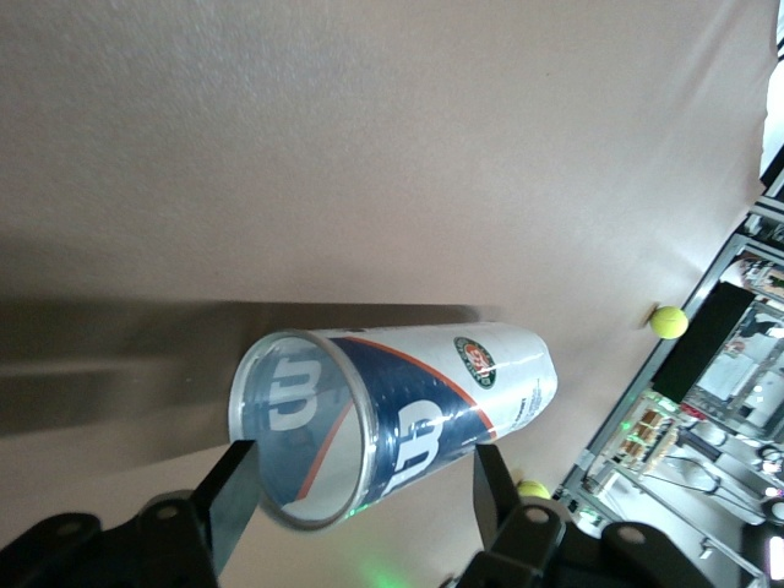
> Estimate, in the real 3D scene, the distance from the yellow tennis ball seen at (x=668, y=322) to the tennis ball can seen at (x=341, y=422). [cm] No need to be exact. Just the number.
95
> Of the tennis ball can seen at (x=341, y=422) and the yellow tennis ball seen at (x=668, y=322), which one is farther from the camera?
yellow tennis ball
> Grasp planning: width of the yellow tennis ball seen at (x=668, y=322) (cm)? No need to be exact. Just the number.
7
